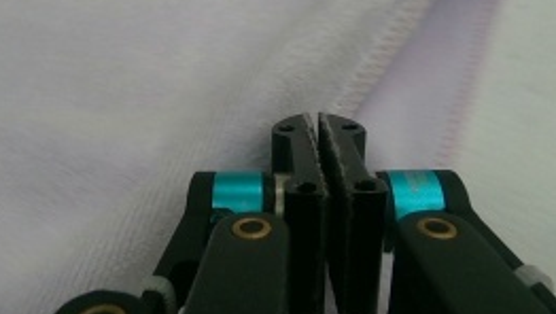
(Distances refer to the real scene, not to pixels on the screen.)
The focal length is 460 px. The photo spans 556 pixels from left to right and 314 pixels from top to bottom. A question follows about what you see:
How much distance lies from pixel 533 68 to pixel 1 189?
0.144m

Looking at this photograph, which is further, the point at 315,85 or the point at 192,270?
the point at 315,85

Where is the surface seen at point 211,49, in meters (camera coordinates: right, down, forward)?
(-0.020, -0.032, 0.136)

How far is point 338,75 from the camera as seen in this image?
4.57 inches

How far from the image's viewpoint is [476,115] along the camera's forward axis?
0.420 feet

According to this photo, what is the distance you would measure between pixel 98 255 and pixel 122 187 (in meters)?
0.016

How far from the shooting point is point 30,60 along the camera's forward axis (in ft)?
0.452

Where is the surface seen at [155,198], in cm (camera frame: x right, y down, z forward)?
(-2.5, 0.9, 9.6)

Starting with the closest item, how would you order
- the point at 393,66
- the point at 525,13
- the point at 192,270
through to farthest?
the point at 192,270 < the point at 393,66 < the point at 525,13

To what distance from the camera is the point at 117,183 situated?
10.1cm

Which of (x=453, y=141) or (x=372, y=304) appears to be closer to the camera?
(x=372, y=304)

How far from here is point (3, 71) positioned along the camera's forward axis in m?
0.136

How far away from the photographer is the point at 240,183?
82 millimetres

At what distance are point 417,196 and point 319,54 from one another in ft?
0.171

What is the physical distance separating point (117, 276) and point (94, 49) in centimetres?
8.0

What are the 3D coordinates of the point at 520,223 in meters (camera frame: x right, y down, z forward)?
(0.059, 0.016, 0.114)

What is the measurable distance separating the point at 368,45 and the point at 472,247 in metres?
0.070

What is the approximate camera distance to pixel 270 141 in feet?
0.343

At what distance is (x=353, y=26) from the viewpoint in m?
0.125

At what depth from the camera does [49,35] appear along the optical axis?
0.142 metres

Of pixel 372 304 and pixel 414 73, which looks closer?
pixel 372 304

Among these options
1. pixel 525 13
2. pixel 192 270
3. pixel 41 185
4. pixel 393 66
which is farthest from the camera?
pixel 525 13
